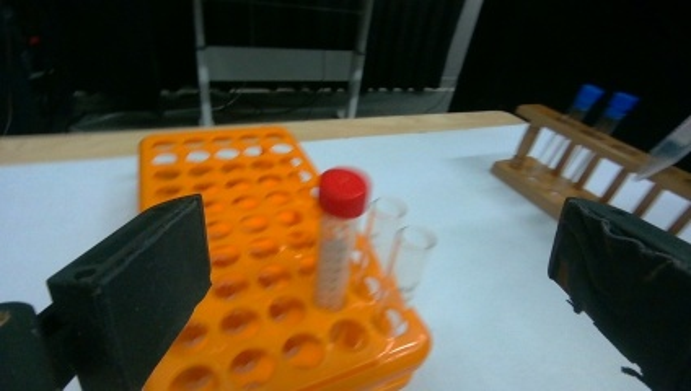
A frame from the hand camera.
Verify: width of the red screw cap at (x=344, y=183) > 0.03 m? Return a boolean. false
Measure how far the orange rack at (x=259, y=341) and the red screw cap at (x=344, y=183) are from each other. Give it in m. My estimate is 0.081 m.
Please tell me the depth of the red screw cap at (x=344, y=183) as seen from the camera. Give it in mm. 137 mm or so.
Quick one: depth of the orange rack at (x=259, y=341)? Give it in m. Around 0.157 m.
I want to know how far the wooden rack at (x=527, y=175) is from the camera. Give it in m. Looks like 0.400 m.
